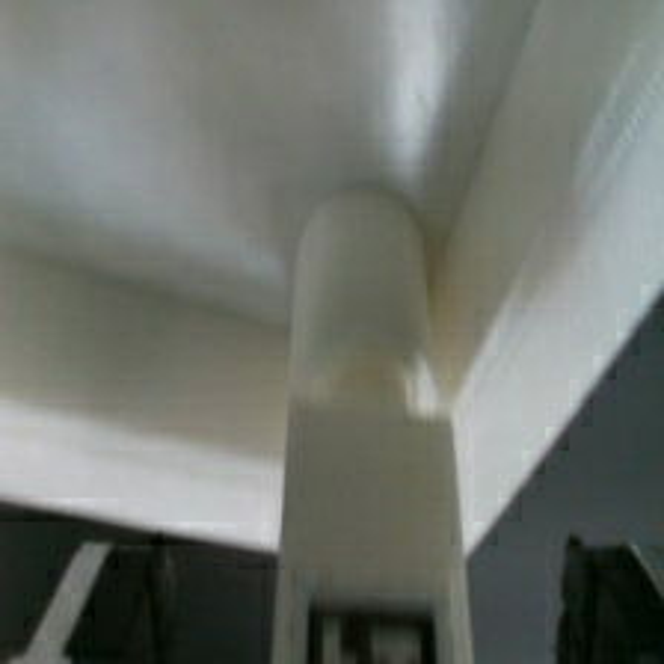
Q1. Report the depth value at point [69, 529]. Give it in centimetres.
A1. About 19.3 cm.

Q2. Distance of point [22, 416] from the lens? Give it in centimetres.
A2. About 10.8 cm.

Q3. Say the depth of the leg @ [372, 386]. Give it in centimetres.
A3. About 9.1 cm.

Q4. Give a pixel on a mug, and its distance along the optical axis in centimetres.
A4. The camera can't see the mug from here.

